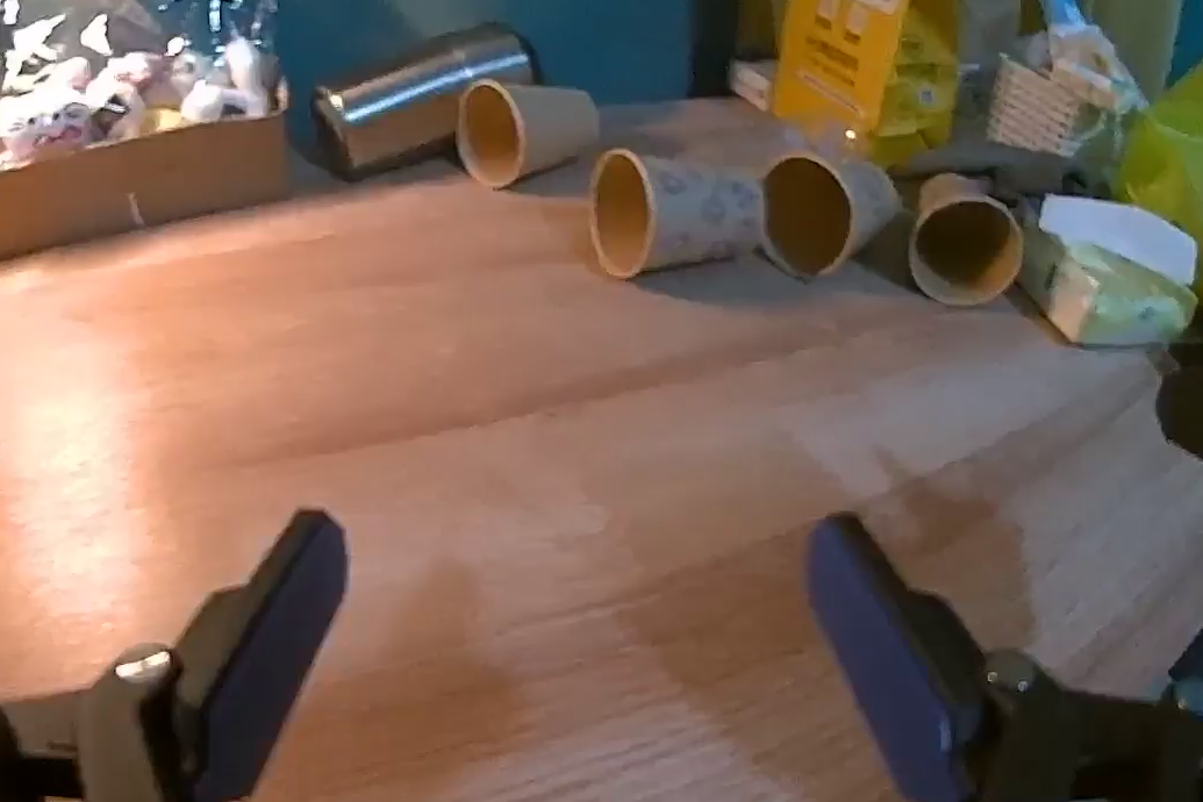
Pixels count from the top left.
Width of the paper cup at (661, 214) greater than 0.92 inches? Return a boolean. Answer: true
The paper cup at (661, 214) — how long is it in inches? Number only. Answer: 3.9
